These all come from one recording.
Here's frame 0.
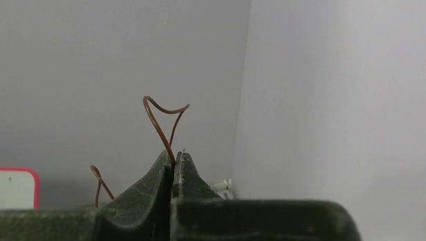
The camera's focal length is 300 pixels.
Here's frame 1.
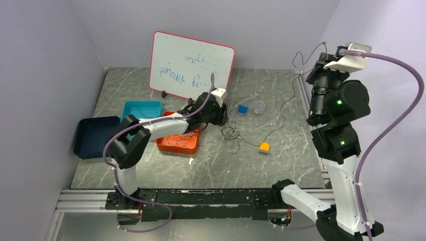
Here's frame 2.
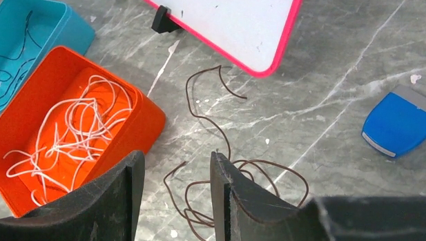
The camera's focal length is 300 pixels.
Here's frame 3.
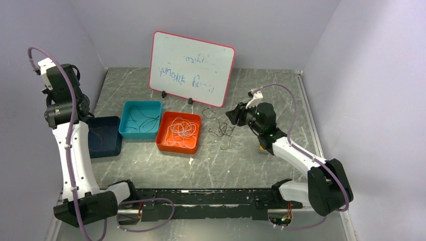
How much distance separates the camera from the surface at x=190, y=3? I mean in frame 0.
It's roughly 596 mm from the lens.

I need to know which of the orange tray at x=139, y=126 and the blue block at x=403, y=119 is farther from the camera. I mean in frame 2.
Probably the orange tray.

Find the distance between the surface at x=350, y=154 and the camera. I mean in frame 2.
Maybe 275 mm.

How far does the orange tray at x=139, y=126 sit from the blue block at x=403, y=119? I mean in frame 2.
Best guess: 237 mm.

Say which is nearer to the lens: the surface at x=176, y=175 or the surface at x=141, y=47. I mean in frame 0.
It's the surface at x=176, y=175.

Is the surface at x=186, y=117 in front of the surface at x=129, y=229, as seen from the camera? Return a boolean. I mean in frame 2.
False

